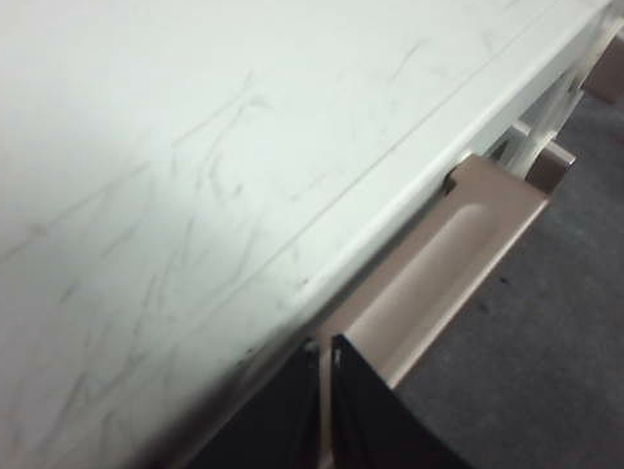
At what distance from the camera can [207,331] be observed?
0.13 meters

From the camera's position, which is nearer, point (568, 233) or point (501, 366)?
point (501, 366)

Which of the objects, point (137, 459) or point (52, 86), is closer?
point (137, 459)

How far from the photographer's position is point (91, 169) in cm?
15.1

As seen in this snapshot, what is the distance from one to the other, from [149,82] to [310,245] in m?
0.07

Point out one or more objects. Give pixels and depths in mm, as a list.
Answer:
- handle (460, 253): 157 mm

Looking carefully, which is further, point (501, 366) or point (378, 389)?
point (501, 366)

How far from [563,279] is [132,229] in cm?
31.2

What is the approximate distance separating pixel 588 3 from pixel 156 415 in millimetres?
180

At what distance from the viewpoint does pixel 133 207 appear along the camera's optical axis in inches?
5.73

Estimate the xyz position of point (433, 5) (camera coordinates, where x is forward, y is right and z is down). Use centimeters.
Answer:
(18.7, 3.9, -7.4)

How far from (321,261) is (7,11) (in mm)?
126

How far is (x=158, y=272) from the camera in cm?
13.7

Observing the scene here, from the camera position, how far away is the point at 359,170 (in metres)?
0.15

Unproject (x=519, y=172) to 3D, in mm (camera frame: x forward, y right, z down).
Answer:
(313, 112, -33)

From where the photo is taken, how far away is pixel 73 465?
11.7 centimetres

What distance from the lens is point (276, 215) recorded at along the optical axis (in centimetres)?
14.6

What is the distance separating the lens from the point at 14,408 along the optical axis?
12.1 cm
